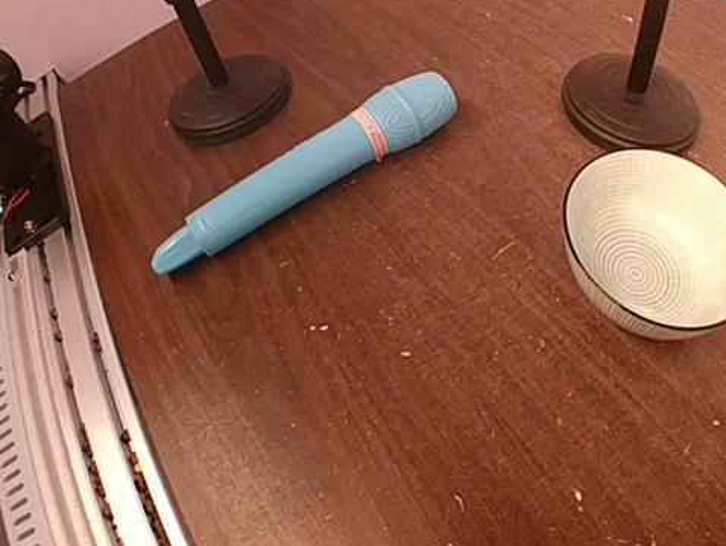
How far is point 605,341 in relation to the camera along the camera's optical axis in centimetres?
26.5

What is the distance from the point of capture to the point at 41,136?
0.46 meters

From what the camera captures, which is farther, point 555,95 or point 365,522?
point 555,95

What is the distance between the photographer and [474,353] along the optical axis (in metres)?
0.27

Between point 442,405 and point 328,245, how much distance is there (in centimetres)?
12.6

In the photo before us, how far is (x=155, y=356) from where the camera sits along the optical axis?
1.004 ft

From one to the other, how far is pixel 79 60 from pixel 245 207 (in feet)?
1.47

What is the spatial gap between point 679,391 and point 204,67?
0.42m

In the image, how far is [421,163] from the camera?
1.157ft

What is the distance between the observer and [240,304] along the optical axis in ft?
1.04

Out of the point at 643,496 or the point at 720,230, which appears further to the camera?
the point at 720,230

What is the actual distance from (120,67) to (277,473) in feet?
1.59

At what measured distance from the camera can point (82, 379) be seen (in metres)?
0.31

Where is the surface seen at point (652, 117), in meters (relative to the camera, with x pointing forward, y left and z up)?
(0.321, -0.209, 0.113)

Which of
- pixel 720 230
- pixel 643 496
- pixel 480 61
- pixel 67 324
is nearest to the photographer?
pixel 643 496

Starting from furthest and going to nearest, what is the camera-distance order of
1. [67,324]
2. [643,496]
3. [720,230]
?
[67,324], [720,230], [643,496]

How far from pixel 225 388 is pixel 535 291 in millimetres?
189

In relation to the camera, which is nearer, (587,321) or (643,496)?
(643,496)

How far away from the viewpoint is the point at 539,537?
218mm

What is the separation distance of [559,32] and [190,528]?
1.577 ft

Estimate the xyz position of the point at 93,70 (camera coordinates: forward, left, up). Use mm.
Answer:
(525, 317, 246)

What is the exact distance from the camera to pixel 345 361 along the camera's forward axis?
28.4 centimetres

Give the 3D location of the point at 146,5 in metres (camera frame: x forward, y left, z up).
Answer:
(0.564, 0.273, 0.349)
